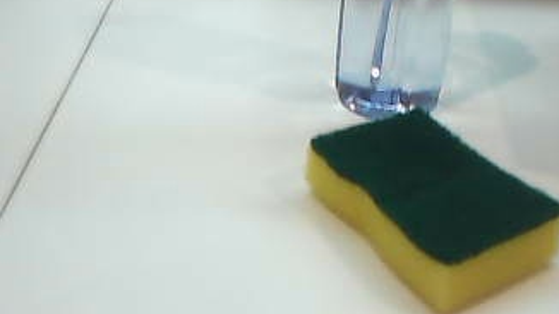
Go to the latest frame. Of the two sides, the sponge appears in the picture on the right.
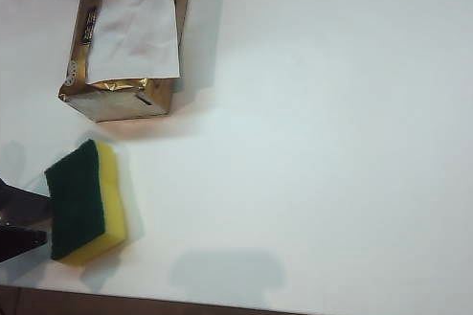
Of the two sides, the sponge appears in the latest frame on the left.
